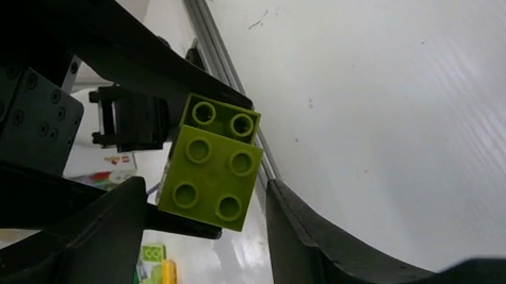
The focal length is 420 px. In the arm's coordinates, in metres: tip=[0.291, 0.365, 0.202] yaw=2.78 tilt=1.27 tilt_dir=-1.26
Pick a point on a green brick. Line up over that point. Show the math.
Green brick: at (207, 188)
Where the gripper would land: (203, 185)
Gap right in the picture ≈ 0.002 m
Gap up in the picture ≈ 0.000 m
Picture right, in the arm's axes = (cos(yaw), sin(yaw)) = (cos(2.78), sin(2.78)) = (-0.935, 0.354)
Picture up, in the arm's axes = (-sin(yaw), cos(yaw)) = (-0.354, -0.935)
Move = gap right · picture right + gap up · picture up = 0.002 · (-0.935, 0.354) + 0.000 · (-0.354, -0.935) = (-0.002, 0.001) m
New position = tip + move = (0.291, 0.365) + (-0.002, 0.001) = (0.289, 0.366) m
Length of the move = √((-0.002)² + 0.001²) = 0.002 m
Lined up before the move (within 0.02 m)? 0.002 < 0.02, so yes
